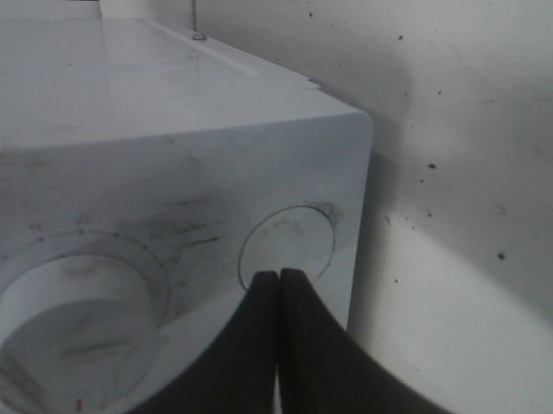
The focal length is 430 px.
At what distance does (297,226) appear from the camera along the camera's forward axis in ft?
0.453

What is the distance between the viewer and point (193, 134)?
0.364 feet

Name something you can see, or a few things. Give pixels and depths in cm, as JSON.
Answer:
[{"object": "round button", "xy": [298, 237], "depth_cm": 14.0}]

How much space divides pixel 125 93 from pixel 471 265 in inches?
4.70

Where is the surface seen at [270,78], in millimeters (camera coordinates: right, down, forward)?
(-2, -43, 168)

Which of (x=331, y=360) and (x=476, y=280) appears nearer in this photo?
(x=331, y=360)

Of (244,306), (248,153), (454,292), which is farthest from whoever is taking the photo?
(454,292)

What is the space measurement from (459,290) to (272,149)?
75 millimetres

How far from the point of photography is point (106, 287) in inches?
4.00

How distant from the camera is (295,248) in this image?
0.463 ft

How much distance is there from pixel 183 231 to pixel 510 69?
0.314ft

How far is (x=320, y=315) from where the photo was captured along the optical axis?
0.298 ft

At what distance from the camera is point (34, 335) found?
0.094 metres

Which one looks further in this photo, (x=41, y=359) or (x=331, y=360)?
(x=41, y=359)

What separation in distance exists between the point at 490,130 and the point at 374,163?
5.2 cm

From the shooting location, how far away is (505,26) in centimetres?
11.1

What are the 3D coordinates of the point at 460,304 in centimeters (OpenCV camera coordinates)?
(5.9, 3.6, 13.9)

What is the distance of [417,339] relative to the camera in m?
0.160
